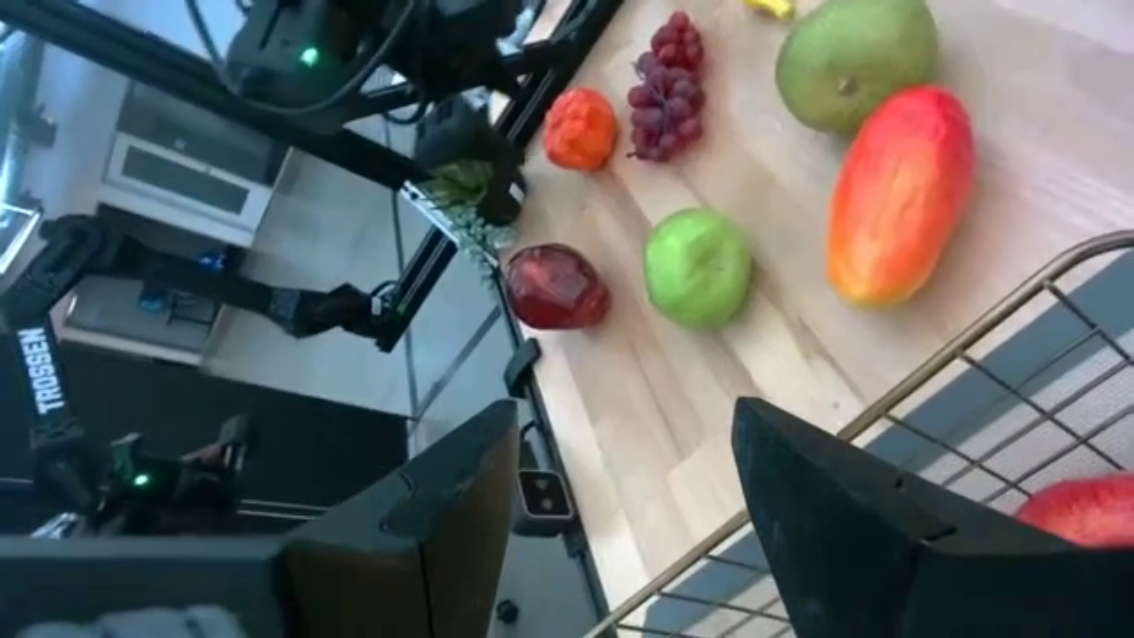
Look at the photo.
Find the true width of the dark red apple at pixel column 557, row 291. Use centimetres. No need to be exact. 8
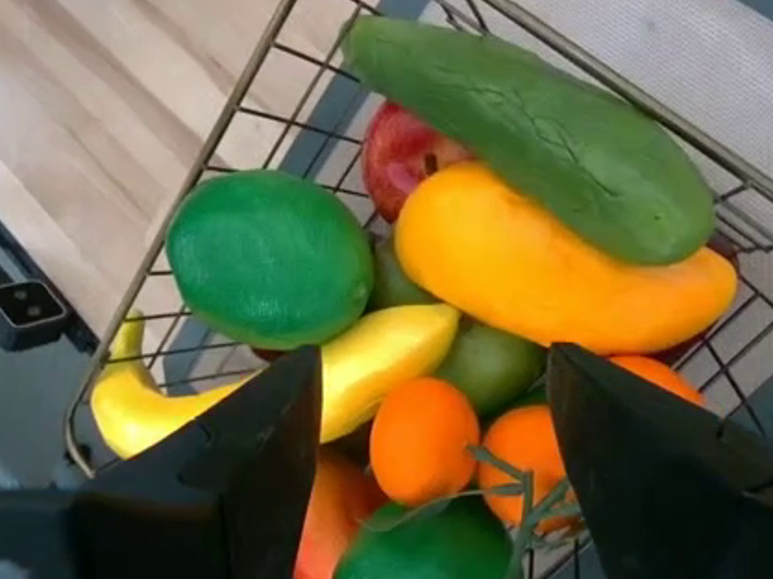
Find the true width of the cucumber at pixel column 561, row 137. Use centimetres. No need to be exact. 4
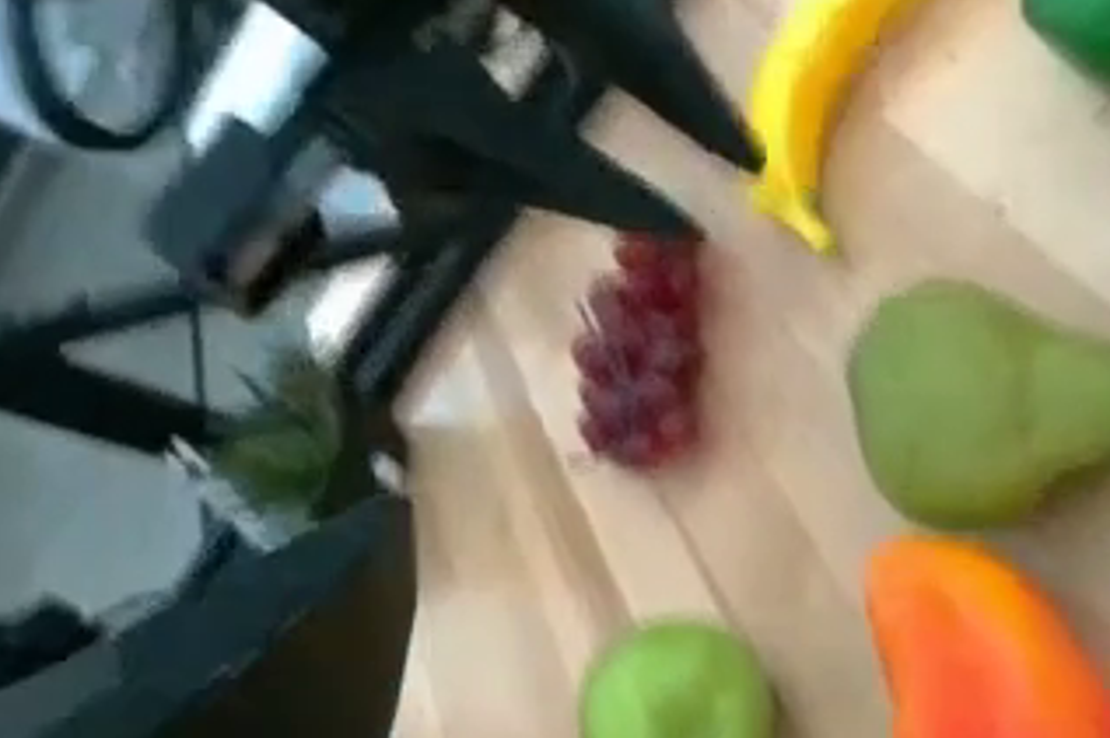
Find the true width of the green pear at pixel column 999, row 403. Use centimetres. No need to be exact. 8
